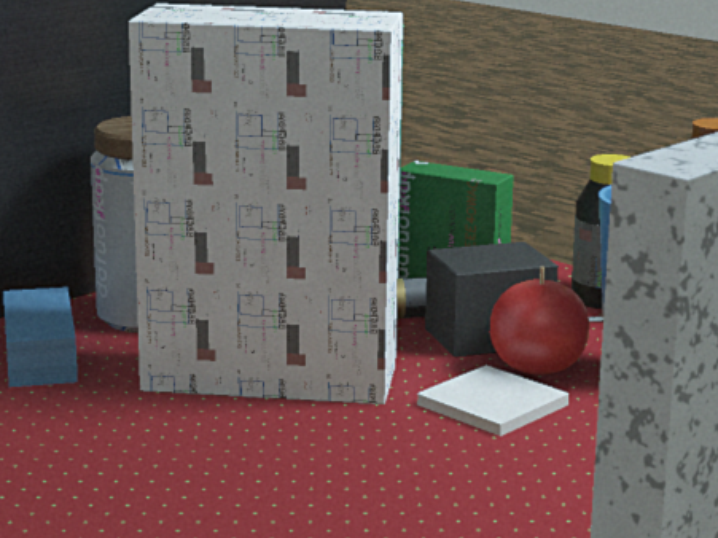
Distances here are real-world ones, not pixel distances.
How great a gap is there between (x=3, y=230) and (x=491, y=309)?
1.025 ft

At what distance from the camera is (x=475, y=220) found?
3.533ft

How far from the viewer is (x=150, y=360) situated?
933 mm

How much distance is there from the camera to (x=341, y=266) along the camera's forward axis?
901mm

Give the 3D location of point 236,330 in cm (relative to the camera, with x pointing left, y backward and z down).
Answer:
(7.0, -92.1, 3.5)

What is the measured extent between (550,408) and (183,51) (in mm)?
285

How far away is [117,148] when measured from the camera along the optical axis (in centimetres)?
99.3

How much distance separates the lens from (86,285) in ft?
3.594

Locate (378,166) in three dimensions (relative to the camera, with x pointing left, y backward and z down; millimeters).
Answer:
(-10, -881, -56)

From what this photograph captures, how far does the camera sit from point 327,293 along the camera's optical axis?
90.7 cm

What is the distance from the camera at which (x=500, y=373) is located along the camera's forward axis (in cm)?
95.3

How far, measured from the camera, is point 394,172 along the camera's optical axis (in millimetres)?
911

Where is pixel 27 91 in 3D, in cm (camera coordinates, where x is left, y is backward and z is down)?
(20.6, -101.0, -11.0)

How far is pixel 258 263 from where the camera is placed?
0.906 m
